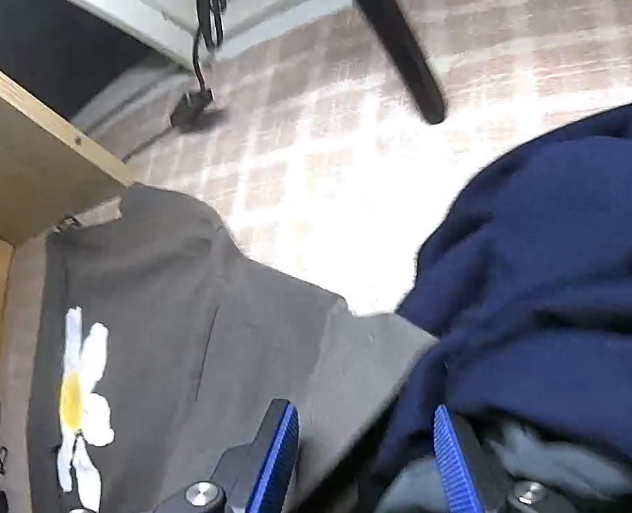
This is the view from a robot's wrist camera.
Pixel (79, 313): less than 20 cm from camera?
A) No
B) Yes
A
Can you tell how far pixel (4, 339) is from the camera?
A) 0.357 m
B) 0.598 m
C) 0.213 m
B
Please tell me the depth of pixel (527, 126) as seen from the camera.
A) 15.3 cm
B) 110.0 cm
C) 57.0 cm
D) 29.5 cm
A
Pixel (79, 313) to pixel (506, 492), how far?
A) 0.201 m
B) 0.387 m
B
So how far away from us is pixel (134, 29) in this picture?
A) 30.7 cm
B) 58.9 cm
A
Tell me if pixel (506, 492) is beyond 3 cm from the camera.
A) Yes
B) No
A
